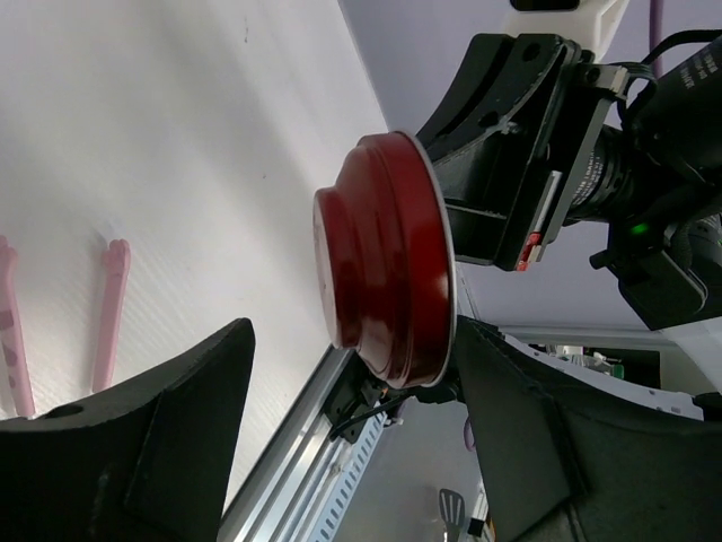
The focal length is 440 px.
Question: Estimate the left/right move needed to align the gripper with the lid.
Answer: Right by 0.8 centimetres.

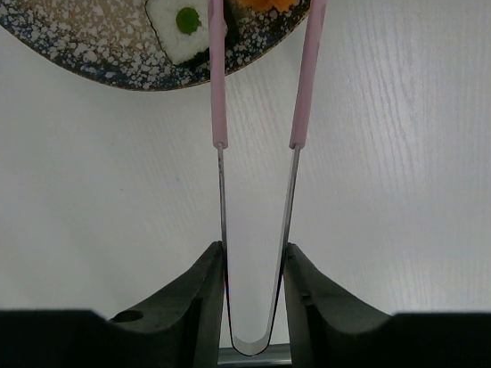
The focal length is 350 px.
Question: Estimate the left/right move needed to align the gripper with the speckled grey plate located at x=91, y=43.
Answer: Left by 11.0 centimetres.

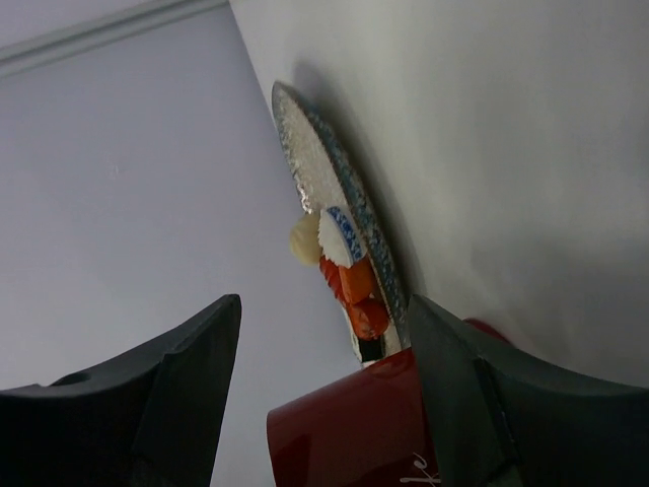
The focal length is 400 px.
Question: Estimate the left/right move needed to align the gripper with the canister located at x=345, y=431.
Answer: Right by 0.8 centimetres.

